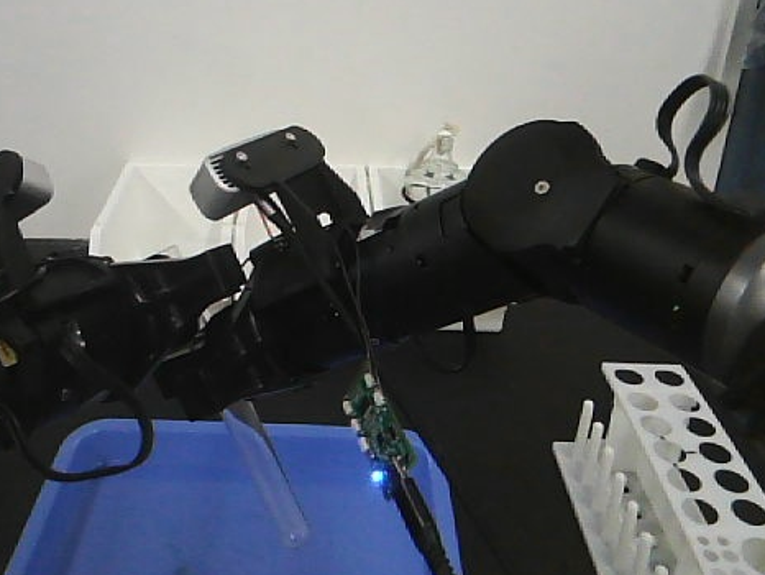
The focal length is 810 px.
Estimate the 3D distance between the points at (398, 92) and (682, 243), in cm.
76.1
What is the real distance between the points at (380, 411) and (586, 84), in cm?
79.1
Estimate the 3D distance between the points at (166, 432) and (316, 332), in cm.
40.1
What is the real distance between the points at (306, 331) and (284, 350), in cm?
1.7
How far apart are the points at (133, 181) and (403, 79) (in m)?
0.37
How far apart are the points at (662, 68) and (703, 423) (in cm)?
50.7
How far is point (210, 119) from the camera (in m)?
1.03
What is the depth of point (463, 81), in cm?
100.2
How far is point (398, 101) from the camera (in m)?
1.01
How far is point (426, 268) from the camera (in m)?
0.34
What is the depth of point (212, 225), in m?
1.08
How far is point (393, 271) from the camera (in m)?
0.35
